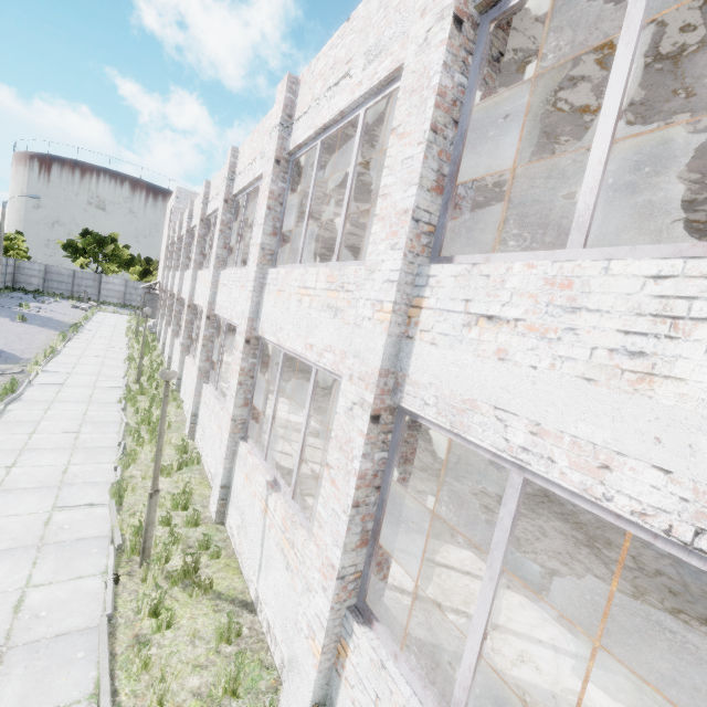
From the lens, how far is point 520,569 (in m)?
5.96

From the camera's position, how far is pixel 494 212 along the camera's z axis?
851 cm

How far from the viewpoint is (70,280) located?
46438 mm

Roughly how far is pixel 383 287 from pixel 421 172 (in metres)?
1.04

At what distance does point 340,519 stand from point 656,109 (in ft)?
19.4

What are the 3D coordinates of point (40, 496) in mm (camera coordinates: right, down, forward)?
(-6392, 2920, 7215)

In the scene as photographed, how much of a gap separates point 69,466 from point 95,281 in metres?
49.9

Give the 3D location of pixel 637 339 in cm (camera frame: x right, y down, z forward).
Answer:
(145, -7, 181)

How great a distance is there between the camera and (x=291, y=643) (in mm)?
4102

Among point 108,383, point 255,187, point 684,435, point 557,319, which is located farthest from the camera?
point 108,383

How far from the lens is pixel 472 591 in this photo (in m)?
5.21

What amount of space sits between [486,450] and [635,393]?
1.06 m

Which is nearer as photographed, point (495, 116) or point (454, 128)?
point (454, 128)

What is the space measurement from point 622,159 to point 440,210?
416 centimetres

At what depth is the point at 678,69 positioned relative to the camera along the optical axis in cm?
359

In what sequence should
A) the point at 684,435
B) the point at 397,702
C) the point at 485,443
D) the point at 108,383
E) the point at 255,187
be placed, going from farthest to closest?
the point at 108,383
the point at 255,187
the point at 397,702
the point at 485,443
the point at 684,435

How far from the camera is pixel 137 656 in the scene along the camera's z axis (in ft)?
14.4

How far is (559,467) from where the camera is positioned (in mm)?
2055

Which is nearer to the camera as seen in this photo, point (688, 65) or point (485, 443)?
point (485, 443)

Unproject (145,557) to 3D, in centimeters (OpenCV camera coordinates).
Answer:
(-349, 341, 592)

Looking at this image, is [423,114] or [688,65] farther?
[688,65]

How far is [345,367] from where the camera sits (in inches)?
148

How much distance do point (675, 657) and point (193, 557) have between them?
740cm
